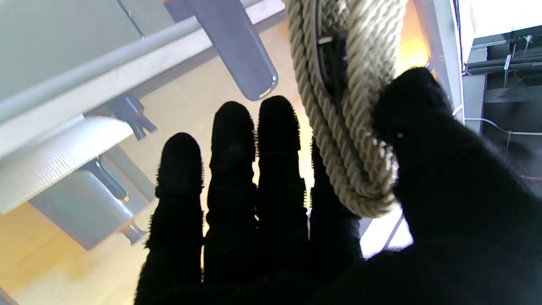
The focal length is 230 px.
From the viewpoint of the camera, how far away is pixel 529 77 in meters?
3.123

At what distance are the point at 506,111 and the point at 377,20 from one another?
4.354 m

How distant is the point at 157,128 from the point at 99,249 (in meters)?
0.170

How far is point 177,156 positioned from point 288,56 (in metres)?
0.388

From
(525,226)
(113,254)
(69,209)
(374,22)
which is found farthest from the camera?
(113,254)

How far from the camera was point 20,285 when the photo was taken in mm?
249

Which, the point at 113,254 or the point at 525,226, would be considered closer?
the point at 525,226

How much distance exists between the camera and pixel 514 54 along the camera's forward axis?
3.378 meters

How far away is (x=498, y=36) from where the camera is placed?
3627mm

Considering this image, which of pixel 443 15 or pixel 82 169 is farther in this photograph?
pixel 443 15

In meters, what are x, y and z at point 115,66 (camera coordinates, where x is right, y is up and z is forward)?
(-0.194, 0.107, 0.286)

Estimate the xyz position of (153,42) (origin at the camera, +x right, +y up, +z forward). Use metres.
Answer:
(-0.157, 0.149, 0.309)

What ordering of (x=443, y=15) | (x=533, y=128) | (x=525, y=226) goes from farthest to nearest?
(x=533, y=128) > (x=443, y=15) > (x=525, y=226)

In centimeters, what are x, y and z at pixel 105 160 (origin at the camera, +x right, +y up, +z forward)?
(-20.6, -1.0, 28.6)

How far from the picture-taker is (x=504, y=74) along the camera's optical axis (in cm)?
327.1

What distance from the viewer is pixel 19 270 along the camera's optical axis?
0.812 feet

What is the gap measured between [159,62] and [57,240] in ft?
0.822

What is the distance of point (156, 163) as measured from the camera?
1.048 feet

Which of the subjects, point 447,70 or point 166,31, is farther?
point 447,70

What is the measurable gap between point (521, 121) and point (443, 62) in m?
3.217

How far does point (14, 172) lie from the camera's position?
24.0cm

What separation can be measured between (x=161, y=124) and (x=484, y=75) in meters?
4.674

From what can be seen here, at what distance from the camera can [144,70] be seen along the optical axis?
11.97 inches
